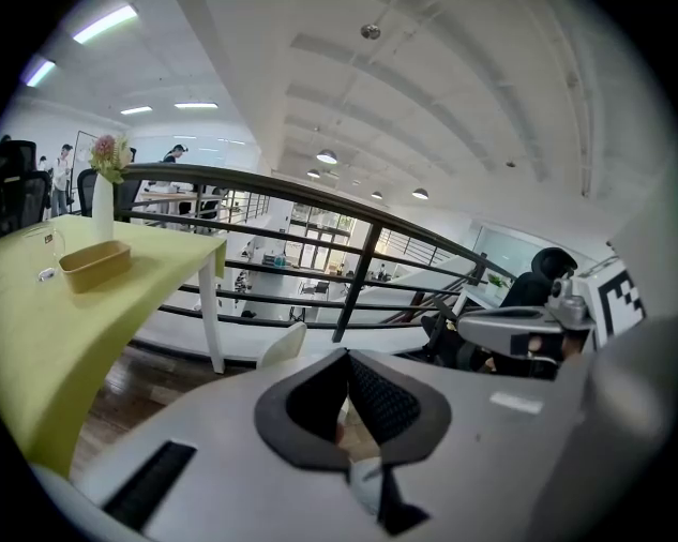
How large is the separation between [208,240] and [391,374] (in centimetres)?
67.1

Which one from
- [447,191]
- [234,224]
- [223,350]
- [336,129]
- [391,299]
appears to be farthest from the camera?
[447,191]

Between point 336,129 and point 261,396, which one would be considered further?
point 336,129

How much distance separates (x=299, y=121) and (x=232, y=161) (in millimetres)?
2272

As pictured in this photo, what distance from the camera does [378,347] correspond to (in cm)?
116.2

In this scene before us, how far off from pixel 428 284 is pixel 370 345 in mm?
2608

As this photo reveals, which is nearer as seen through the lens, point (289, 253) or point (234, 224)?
point (234, 224)

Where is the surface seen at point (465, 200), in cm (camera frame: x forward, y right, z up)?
(412.6, 404.1, 225.5)

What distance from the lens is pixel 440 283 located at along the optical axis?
3.26 m

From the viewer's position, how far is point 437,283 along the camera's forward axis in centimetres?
322.2

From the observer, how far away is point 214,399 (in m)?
0.05

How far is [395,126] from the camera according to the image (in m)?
3.06

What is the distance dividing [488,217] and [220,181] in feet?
19.71

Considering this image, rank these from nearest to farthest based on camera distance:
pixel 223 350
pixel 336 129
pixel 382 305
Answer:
1. pixel 223 350
2. pixel 382 305
3. pixel 336 129

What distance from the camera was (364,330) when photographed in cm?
131.0

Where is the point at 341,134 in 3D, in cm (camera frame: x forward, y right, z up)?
(389.4, 4.4, 401.1)

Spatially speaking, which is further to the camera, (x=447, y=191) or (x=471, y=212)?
(x=447, y=191)

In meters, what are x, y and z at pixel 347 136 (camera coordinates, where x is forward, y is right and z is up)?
(3.926, 0.233, 3.959)

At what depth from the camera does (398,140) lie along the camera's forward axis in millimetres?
3524

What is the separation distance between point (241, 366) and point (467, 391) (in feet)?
3.58

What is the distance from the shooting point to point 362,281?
3.091 ft

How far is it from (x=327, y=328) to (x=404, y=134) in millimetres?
4806

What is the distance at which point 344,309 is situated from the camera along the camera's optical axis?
1.00 meters
